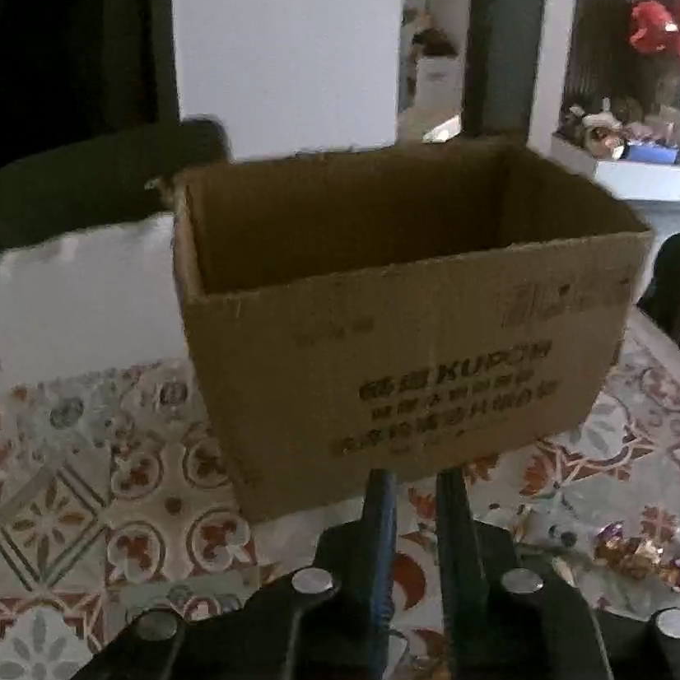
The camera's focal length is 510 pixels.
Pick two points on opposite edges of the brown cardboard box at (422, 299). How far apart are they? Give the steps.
Real size ≈ 20.2 cm
Opposite edges: (381, 150), (467, 460)
Apparent size = √((467 − 381)² + (460 − 150)²) = 322 px
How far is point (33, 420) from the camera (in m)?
0.305
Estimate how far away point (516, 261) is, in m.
0.209
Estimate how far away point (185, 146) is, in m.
0.577
